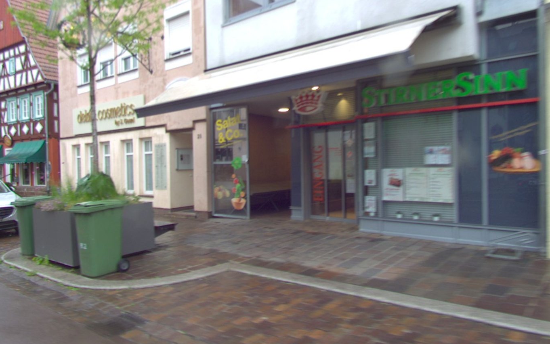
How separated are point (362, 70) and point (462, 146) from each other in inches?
110

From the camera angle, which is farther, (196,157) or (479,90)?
(196,157)

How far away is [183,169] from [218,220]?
2.71 metres

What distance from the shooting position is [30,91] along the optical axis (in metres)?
20.7

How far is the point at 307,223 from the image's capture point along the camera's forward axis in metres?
9.21

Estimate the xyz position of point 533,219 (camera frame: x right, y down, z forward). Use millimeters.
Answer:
(3942, 709, 6270)

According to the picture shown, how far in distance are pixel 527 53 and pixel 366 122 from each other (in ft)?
9.24

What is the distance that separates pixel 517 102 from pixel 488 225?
1.94m

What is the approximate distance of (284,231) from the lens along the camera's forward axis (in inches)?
330

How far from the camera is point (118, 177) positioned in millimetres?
14026

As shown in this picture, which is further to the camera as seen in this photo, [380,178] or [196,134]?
[196,134]

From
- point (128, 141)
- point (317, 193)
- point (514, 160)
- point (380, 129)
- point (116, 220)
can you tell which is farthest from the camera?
point (128, 141)

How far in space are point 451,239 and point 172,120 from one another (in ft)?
27.5

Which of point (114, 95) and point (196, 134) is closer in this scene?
point (196, 134)

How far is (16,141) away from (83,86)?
379 inches

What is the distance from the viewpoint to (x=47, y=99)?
1996 centimetres

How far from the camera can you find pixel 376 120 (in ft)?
26.0

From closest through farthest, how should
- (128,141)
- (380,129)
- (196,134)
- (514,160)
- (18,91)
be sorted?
(514,160) < (380,129) < (196,134) < (128,141) < (18,91)

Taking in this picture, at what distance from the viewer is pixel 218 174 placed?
11539mm

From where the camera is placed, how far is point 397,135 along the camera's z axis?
25.6 ft

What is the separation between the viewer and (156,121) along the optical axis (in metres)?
12.5

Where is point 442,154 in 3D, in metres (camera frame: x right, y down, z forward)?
(2.92, -0.30, 7.12)

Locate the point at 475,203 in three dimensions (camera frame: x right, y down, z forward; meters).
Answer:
(3.31, 0.50, 6.75)
